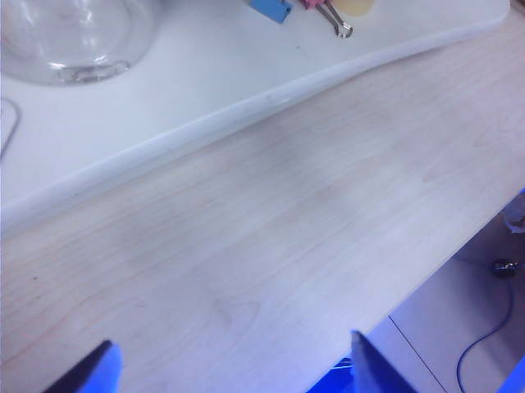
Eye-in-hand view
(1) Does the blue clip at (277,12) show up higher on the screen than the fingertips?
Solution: Yes
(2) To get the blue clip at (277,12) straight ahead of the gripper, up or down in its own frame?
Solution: Up
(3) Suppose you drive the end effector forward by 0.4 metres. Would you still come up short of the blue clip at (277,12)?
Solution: No
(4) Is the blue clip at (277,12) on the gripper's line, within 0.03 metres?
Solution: No
